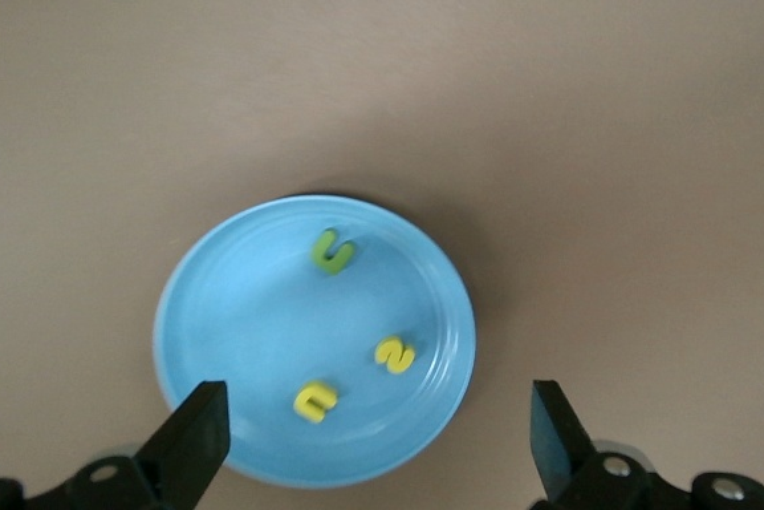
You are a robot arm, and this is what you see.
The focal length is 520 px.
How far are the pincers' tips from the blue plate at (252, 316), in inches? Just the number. 7.5
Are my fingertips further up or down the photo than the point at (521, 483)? up
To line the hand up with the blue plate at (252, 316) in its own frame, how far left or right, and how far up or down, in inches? left by 3.7, down by 1.1
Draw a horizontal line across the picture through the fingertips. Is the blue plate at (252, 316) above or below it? above
